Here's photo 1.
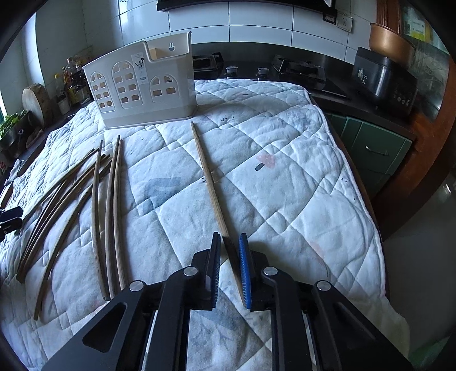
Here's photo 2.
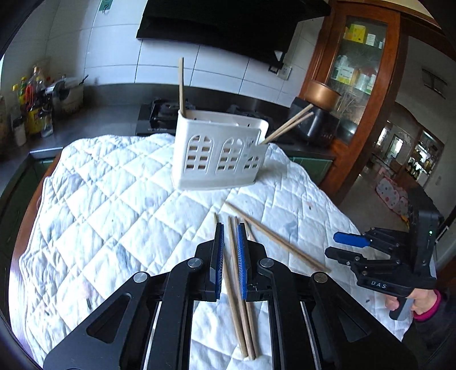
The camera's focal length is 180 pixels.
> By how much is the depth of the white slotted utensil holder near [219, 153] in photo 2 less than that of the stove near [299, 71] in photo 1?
20.8 cm
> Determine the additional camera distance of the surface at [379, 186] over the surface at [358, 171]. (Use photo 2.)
192.5 cm
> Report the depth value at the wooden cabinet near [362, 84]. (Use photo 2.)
78.2 cm
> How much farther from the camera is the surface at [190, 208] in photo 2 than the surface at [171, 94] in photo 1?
8.6 cm
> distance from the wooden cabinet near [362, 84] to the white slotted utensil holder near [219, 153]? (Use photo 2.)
118.6 cm
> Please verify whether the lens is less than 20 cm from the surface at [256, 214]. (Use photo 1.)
Yes
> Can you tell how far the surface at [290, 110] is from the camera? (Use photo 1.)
27.0 cm
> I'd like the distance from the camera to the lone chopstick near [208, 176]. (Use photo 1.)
17.3 cm
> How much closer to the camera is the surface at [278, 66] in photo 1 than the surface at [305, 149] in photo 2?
32.1 cm
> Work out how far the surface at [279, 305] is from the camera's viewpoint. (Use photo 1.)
5.7 cm
